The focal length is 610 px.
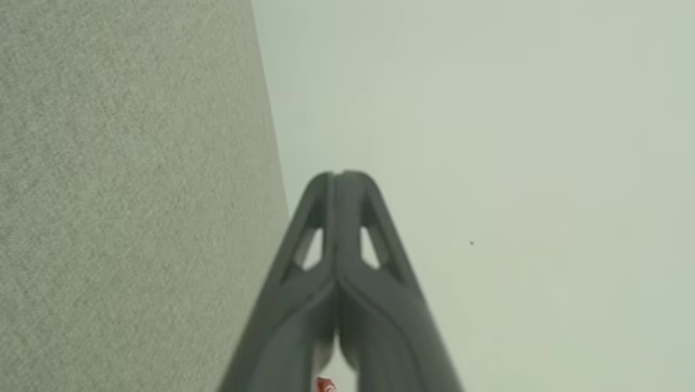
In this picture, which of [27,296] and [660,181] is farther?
[660,181]

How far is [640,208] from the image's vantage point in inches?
28.59

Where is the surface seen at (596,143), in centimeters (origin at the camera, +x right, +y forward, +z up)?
(28.3, 68.1, 6.0)

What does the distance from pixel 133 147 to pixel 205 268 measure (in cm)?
10.6

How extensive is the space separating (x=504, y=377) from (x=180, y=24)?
0.763m

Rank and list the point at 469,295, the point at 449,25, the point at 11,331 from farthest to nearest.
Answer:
1. the point at 469,295
2. the point at 449,25
3. the point at 11,331

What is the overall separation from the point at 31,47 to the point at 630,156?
2.146ft

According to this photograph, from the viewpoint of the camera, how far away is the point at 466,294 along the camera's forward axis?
81.9 cm

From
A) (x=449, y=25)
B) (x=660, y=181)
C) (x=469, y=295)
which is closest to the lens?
(x=449, y=25)

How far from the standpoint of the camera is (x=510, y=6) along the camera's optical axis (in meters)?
0.591

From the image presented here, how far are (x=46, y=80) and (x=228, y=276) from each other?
0.208 metres

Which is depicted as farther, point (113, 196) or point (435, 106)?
point (435, 106)

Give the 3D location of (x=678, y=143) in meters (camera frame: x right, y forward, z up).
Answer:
(0.374, 0.676, 0.059)

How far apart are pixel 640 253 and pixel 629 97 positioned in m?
0.223

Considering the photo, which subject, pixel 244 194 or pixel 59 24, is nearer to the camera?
pixel 59 24

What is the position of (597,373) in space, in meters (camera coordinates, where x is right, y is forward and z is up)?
(0.367, 0.889, -0.260)

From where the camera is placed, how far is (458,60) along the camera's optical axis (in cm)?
62.5

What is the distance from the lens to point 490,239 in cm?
76.3

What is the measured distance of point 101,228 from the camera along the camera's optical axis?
242mm

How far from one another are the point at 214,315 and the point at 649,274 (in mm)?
628

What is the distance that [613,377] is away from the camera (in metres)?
0.890

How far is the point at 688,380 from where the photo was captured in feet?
2.879

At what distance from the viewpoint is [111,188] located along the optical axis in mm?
249
